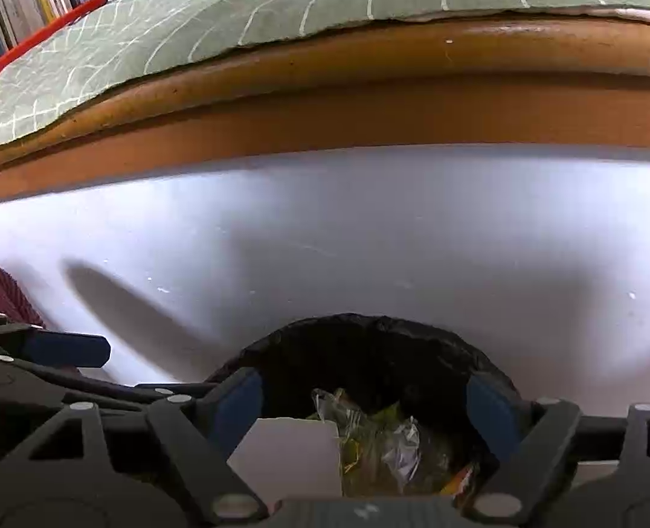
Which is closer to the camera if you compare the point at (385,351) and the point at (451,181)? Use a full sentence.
The point at (385,351) and the point at (451,181) differ in depth, and the closer of them is the point at (451,181).
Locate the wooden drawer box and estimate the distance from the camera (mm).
I don't see the wooden drawer box anywhere in the frame.
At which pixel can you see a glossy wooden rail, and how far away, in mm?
(374,113), 201 mm
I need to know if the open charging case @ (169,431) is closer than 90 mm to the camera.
This photo doesn't show any open charging case.
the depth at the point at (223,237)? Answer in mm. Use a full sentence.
The image puts the point at (223,237) at a depth of 353 mm.
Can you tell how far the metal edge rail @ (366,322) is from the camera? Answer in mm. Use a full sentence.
I can't find the metal edge rail in this picture.
